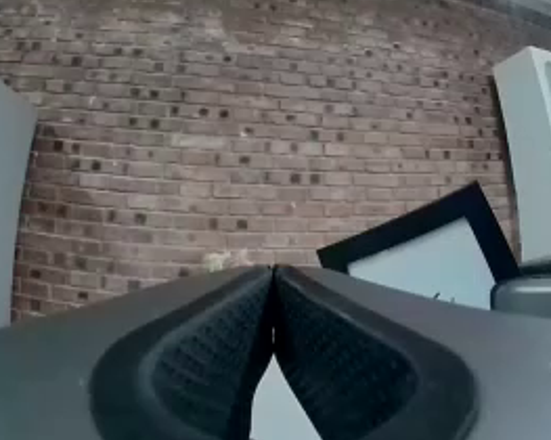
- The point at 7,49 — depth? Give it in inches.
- 38.3 inches.
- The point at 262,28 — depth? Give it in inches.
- 47.7 inches.
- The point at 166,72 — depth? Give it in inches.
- 44.4 inches.
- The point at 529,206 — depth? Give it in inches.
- 53.9 inches.
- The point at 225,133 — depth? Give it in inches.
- 46.6 inches.
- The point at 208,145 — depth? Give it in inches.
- 46.1 inches.
